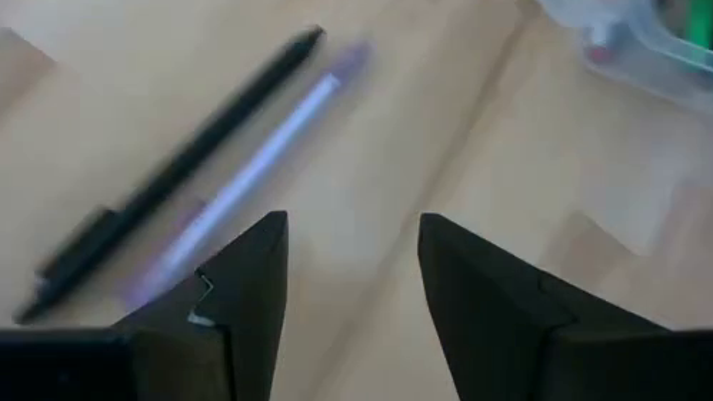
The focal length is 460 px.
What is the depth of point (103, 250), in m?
0.163
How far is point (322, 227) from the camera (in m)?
0.182
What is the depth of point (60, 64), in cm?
17.4
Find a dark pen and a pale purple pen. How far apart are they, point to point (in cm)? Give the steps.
Dark pen: at (187, 169), depth ~ 17.4 cm
Pale purple pen: at (259, 161), depth ~ 18.2 cm
Gap across the image ~ 2.6 cm
Depth gap = 18.2 - 17.4 = 0.8 cm
Straight-line distance = sqrt(gap across the image**2 + depth gap**2) = sqrt(2.6**2 + 0.8**2) = 2.7 cm
